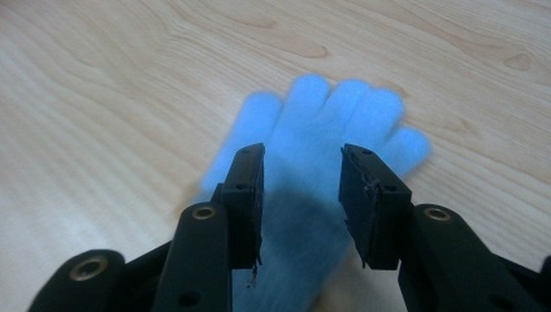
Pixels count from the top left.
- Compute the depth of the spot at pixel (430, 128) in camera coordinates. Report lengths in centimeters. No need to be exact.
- 14 centimeters
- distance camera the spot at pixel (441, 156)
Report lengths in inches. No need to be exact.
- 5 inches
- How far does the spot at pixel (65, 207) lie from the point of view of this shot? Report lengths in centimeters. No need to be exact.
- 13 centimeters
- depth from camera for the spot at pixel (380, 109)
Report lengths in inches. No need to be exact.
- 5 inches
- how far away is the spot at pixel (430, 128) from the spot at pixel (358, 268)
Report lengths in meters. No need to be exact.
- 0.08 meters
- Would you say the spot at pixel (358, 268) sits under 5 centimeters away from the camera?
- No
